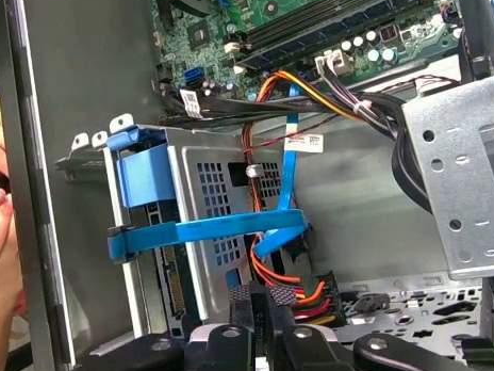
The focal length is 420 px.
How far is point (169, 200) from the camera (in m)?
0.219
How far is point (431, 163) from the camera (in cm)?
14.1
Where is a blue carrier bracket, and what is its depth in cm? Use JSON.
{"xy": [127, 241], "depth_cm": 15.6}
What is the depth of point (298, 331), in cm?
11.3
